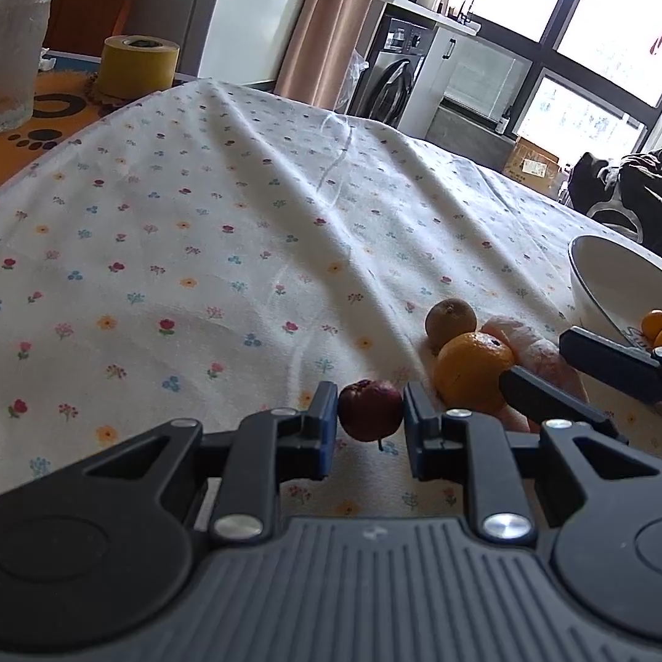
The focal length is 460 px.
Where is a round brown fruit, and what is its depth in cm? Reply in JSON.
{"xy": [450, 318], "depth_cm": 22.9}
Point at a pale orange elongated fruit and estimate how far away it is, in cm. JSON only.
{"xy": [538, 351], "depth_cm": 19.1}
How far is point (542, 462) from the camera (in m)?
0.089
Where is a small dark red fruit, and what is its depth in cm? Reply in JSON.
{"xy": [370, 411], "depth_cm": 14.3}
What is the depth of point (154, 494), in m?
0.062
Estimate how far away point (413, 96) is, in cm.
219.7
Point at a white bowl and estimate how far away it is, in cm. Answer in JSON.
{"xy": [612, 280], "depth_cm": 36.6}
